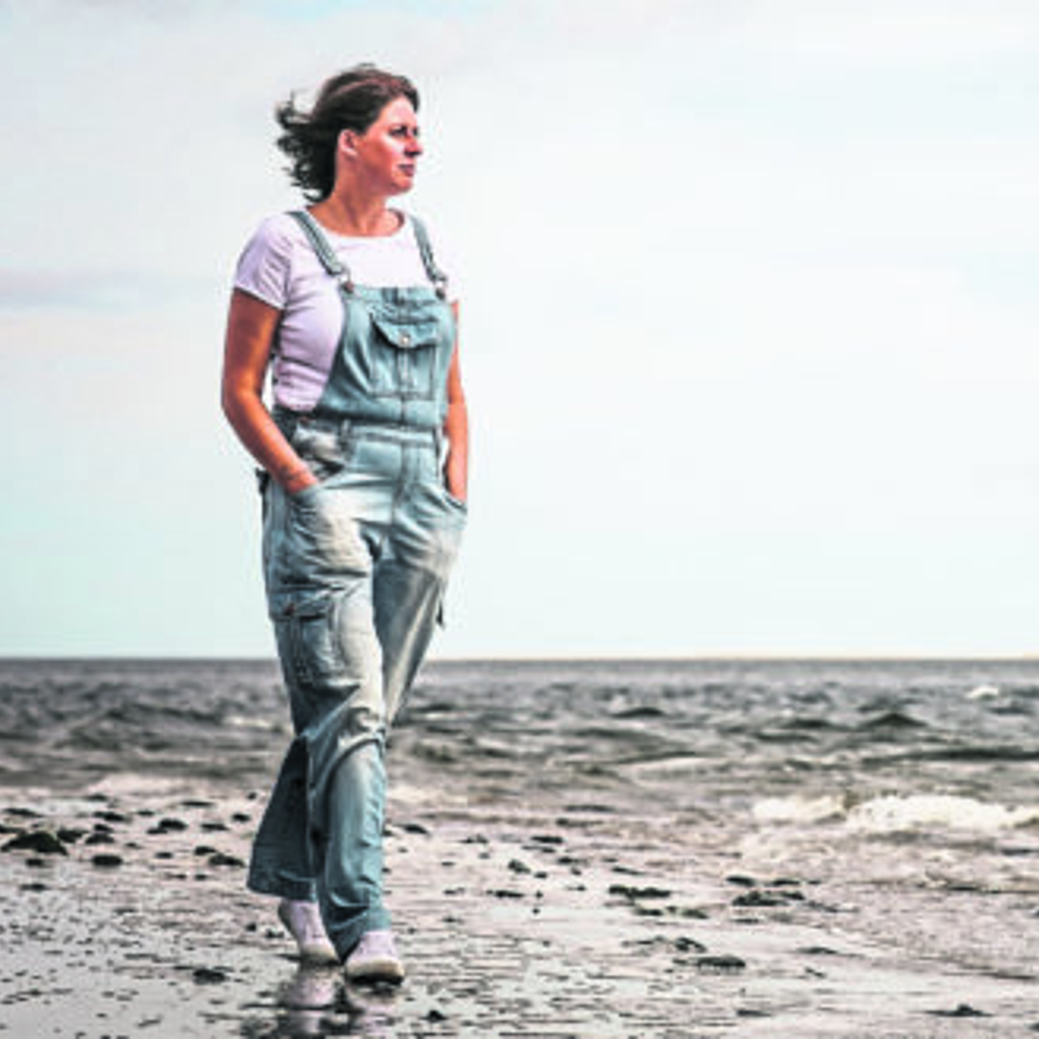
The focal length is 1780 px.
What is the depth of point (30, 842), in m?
9.77
